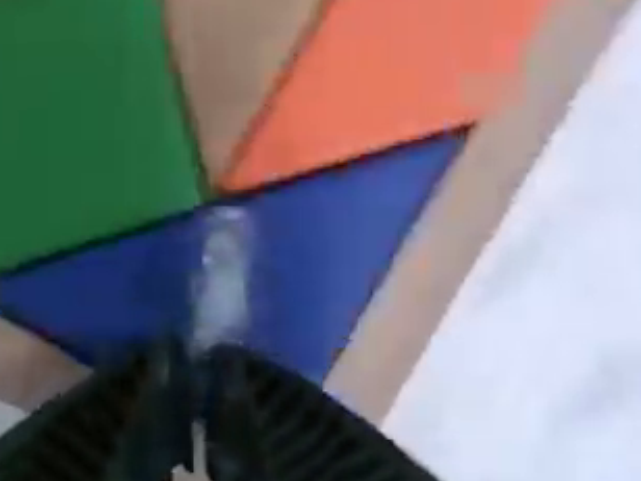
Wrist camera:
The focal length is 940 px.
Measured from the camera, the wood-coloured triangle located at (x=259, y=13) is 5 in away.
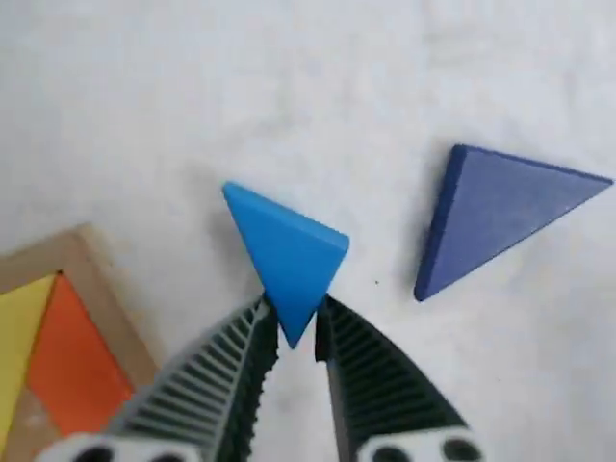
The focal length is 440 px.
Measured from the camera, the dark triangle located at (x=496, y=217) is 5 in away.
